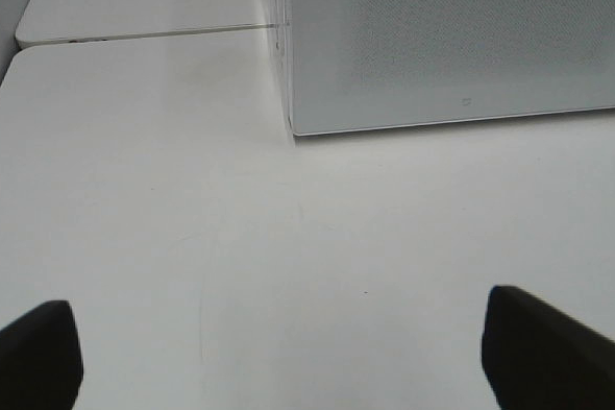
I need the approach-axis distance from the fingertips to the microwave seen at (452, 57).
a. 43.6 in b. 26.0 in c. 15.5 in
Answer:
c
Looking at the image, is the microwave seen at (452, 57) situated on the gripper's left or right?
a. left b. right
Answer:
b
